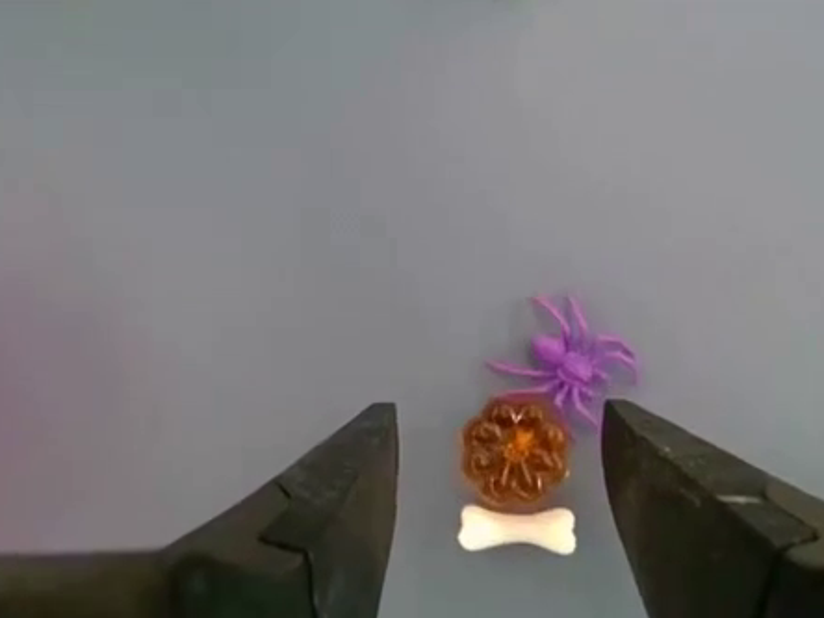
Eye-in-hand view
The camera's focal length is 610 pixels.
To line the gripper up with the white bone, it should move 0 in to the left and 1 in down.
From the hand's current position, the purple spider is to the right.
